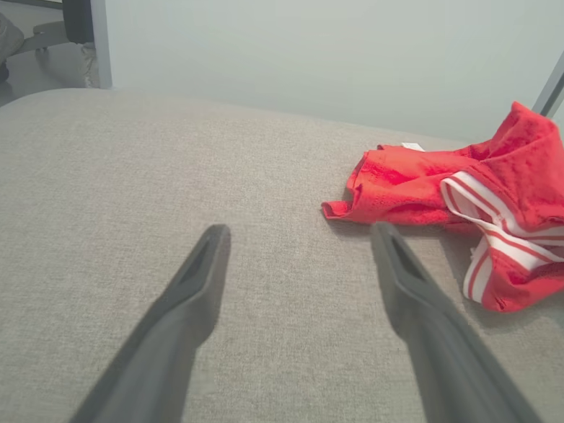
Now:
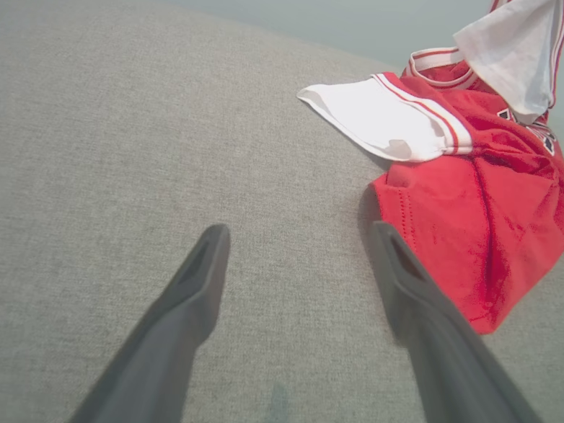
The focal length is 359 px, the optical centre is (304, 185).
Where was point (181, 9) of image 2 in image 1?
[230, 110]
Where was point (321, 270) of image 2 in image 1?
[384, 371]
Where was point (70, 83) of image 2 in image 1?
[147, 199]
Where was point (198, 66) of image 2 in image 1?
[252, 168]
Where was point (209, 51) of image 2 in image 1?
[259, 151]
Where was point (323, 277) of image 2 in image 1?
[387, 378]
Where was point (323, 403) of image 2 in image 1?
out of view
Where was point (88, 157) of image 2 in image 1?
[169, 271]
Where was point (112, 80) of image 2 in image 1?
[181, 192]
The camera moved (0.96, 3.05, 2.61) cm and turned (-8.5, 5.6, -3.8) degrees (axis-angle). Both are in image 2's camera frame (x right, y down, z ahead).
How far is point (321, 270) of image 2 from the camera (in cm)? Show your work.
Match in image 1: (384, 371)
Lens distortion: small
Without the rotation = (384, 371) rotated by (8.5, -5.6, 3.8) degrees = (334, 309)
Disparity in y = 309 − 270 = 39 px
Pixels from centre = 309 − 185 = 124 px
Depth = (focal length × move down − pixels from centre × move ahead) / disparity = (359 × 3.05 − 124 × 2.61) / 39 = (1094.95 − 323.64) / 39 = 771.31 / 39 = 19.8 cm
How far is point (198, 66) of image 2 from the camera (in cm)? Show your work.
Match in image 1: (252, 168)
Lens distortion: small
Without the rotation = (252, 168) rotated by (8.5, -5.6, 3.8) degrees = (217, 108)
Disparity in y = 108 − 66 = 42 px
Pixels from centre = 108 − 185 = -77 px
Depth = (focal length × move down − pixels from centre × move ahead) / disparity = (359 × 3.05 − (-77) × 2.61) / 42 = (1094.95 − (-200.97)) / 42 = 1295.92 / 42 = 30.9 cm
